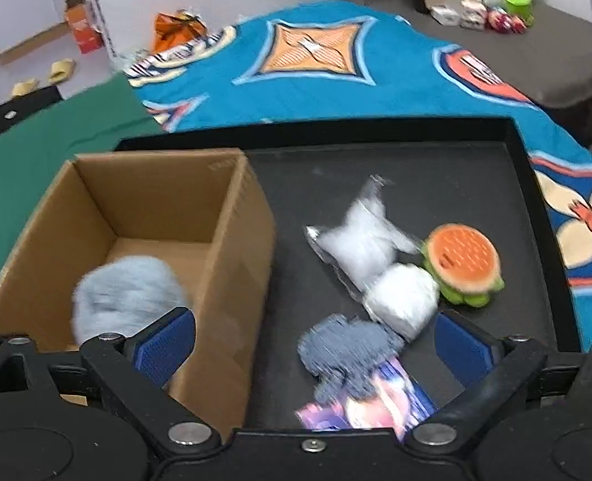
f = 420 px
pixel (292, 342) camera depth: 11 in
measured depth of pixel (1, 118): 42 in
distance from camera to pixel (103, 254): 13 in
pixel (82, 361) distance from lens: 3 in
